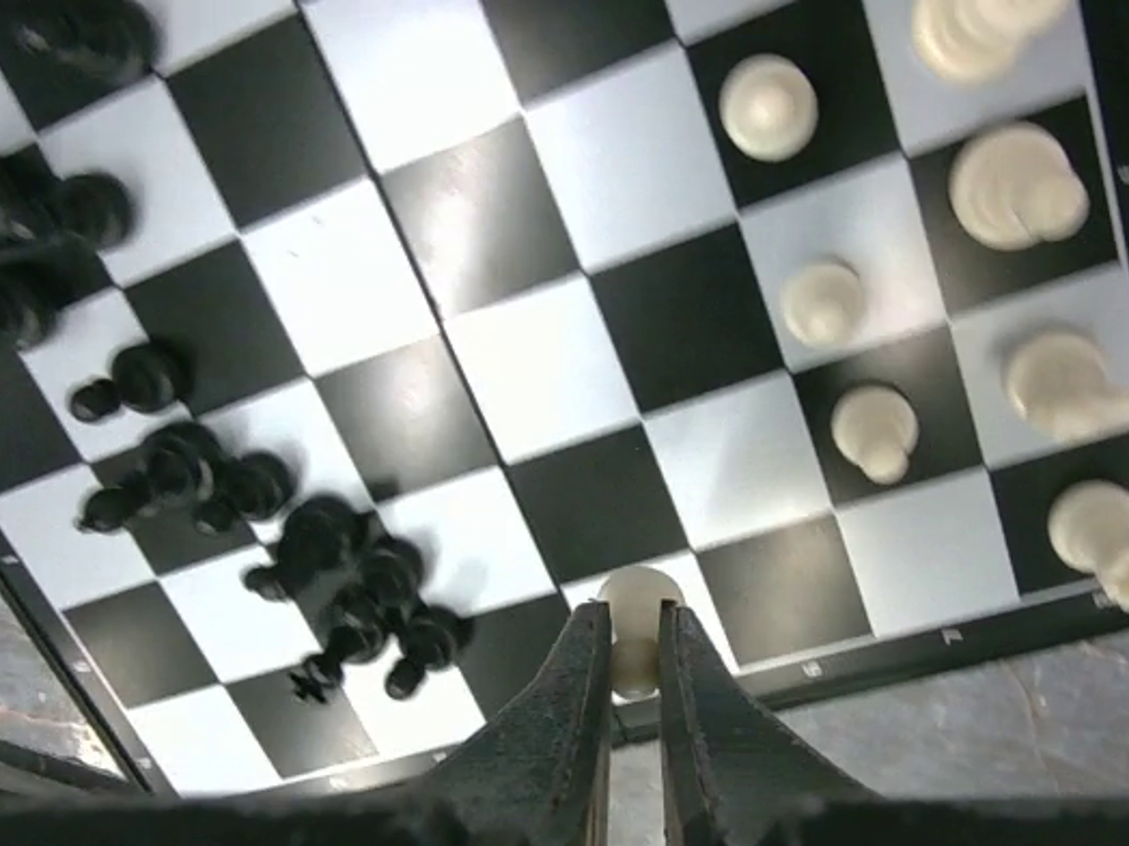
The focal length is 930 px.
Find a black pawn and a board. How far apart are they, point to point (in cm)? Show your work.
Black pawn: at (141, 386), depth: about 19.6 cm
Board: at (460, 259), depth: about 18.4 cm
Gap in the image plane: about 7.4 cm
Depth gap = 19.6 - 18.4 = 1.2 cm
Total distance = sqrt(gap in the image plane^2 + depth gap^2) = sqrt(7.4^2 + 1.2^2) = 7.5 cm
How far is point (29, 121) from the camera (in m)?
0.185
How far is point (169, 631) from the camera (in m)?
0.232
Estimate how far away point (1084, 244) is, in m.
0.168
